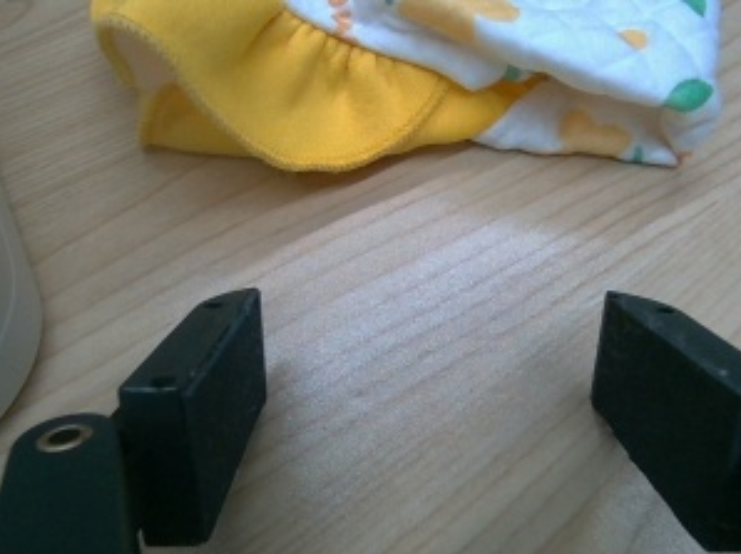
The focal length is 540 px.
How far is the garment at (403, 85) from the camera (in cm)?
11.7
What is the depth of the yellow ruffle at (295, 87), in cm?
11.8
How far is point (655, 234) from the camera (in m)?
0.126
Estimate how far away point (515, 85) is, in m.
0.131
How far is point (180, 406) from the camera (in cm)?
6.3
